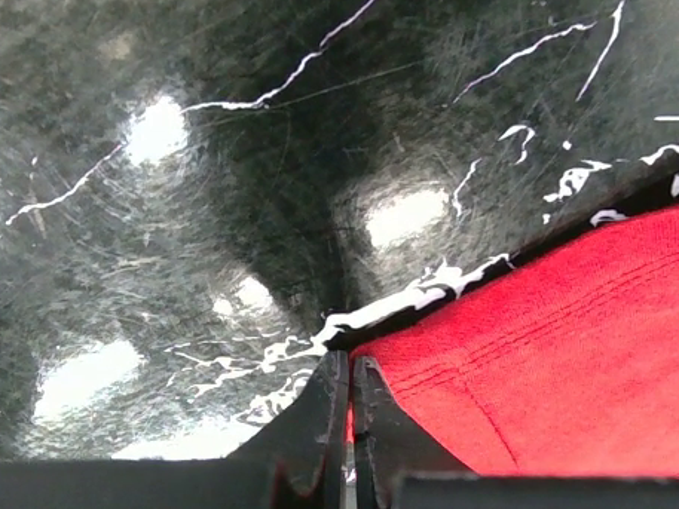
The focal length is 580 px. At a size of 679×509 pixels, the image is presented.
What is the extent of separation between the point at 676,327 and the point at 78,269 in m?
0.149

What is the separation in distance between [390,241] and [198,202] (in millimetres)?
41

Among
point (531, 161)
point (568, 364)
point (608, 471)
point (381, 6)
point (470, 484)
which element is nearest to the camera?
point (470, 484)

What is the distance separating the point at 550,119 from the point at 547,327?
0.176ft

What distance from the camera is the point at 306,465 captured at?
78 millimetres

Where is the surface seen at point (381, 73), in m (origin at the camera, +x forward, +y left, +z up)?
(0.105, -0.007, 0.032)

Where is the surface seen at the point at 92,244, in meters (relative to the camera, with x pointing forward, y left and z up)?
(0.120, 0.050, 0.002)

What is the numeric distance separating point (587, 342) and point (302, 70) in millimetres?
100

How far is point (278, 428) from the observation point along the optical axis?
95 millimetres

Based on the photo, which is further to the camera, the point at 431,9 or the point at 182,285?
the point at 182,285

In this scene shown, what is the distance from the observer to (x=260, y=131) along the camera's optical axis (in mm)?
109

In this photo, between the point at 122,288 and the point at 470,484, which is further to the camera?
the point at 122,288

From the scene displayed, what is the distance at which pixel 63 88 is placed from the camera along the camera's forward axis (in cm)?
10.1

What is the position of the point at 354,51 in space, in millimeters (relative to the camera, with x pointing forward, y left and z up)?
(102, -3, 35)

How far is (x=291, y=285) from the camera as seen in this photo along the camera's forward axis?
0.132 meters

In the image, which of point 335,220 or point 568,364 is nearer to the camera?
point 335,220

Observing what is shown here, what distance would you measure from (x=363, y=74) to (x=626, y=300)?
86 mm

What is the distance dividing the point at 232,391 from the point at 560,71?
0.355 feet

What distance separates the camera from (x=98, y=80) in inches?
3.96

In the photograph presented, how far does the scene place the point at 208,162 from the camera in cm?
11.2

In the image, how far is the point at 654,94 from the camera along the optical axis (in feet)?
0.368

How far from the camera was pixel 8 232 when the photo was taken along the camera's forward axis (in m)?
0.117

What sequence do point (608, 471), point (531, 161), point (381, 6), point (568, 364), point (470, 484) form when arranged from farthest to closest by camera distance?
1. point (608, 471)
2. point (568, 364)
3. point (531, 161)
4. point (381, 6)
5. point (470, 484)
